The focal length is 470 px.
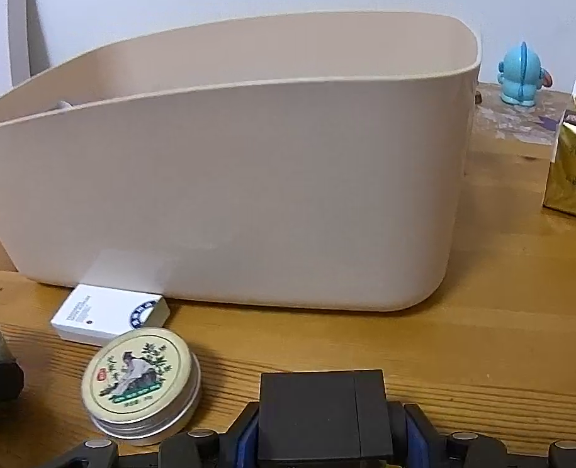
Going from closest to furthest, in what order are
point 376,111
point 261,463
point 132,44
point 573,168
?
1. point 261,463
2. point 376,111
3. point 573,168
4. point 132,44

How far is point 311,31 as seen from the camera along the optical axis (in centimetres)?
33.0

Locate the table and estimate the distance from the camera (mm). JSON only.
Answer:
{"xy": [558, 368], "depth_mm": 180}

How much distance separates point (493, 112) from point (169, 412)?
432mm

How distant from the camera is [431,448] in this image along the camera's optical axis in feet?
0.308

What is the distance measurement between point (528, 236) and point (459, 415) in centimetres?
14.3

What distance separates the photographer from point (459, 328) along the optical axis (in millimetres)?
210

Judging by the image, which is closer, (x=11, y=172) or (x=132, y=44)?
(x=11, y=172)

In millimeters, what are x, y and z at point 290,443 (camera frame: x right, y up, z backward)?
(0, -54, -112)

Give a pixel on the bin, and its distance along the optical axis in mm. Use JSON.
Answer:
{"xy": [226, 192], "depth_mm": 186}

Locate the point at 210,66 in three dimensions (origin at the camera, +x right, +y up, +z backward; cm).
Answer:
(-6.4, 13.8, -36.5)

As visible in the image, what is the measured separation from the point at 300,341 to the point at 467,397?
0.081 m

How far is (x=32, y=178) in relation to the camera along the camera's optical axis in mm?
208

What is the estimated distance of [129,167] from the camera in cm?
18.8

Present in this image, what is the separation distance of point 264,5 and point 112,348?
510 mm

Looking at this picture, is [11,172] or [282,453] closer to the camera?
[282,453]

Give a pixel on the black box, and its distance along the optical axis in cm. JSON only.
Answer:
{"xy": [323, 424], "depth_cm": 11.6}

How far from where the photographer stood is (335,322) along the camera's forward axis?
22.4 cm

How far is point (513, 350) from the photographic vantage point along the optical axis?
19.3 centimetres

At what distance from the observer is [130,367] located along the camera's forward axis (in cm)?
18.8
